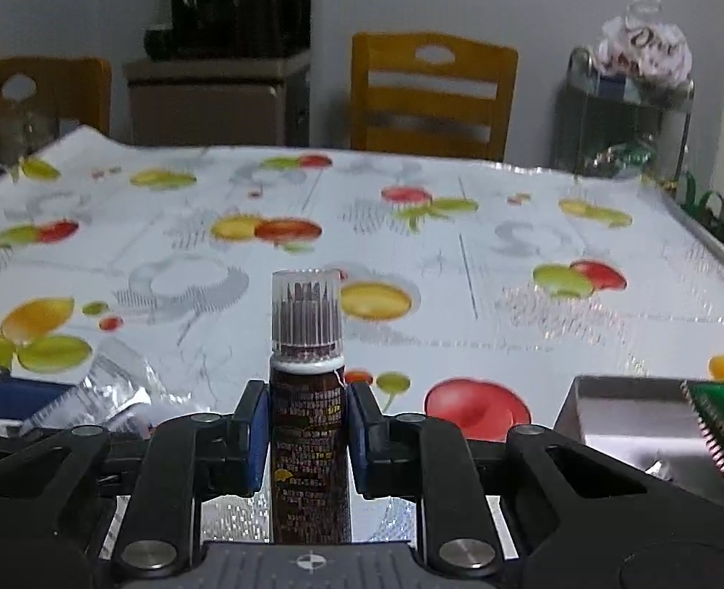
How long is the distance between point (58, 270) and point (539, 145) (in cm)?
142.1

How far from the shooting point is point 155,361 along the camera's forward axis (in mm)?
314

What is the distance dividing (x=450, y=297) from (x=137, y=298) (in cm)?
23.4

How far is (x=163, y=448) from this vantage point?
0.080m

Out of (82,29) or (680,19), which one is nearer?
(680,19)

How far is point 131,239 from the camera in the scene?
464 mm

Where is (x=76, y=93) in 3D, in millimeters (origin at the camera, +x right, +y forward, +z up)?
(-443, 716, 312)

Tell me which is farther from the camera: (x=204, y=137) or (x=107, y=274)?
(x=204, y=137)

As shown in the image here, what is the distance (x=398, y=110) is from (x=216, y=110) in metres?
0.472

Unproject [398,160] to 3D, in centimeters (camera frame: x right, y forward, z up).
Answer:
(5.0, 70.5, 17.7)

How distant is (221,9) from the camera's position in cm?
129.0

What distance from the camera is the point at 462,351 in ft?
1.130

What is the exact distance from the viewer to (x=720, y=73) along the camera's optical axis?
1.320 metres

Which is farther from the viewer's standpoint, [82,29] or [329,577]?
[82,29]

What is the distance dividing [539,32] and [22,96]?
1.305 metres

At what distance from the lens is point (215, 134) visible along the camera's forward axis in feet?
3.929

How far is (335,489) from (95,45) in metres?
1.804

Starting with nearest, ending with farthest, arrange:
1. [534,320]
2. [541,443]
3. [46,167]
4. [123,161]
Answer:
[541,443] < [534,320] < [46,167] < [123,161]

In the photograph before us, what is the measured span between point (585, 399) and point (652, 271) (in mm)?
265

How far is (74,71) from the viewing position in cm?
70.5

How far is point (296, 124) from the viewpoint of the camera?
136.4 cm

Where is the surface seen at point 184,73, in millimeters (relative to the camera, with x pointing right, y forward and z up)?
(-418, 1159, 526)

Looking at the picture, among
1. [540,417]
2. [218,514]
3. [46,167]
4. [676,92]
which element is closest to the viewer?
[218,514]
